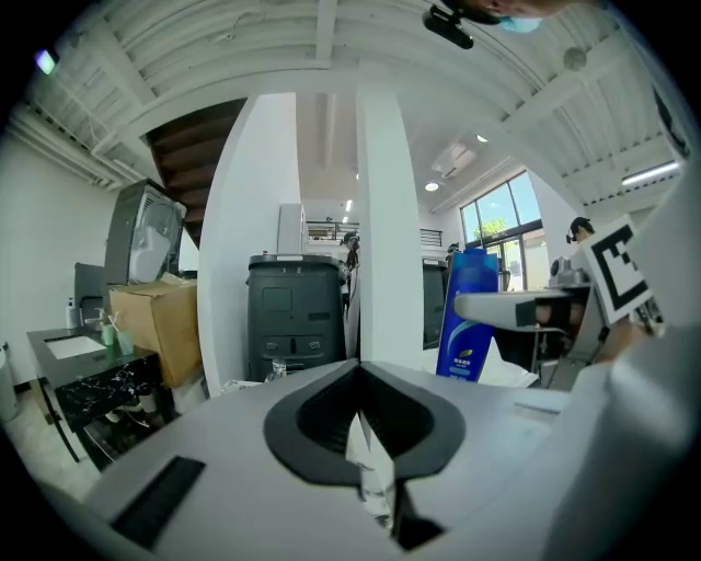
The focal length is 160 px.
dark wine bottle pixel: dark wine bottle not visible
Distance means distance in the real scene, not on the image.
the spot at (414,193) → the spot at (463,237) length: 714.7 cm
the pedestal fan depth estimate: no pedestal fan in this image
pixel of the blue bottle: (470,321)
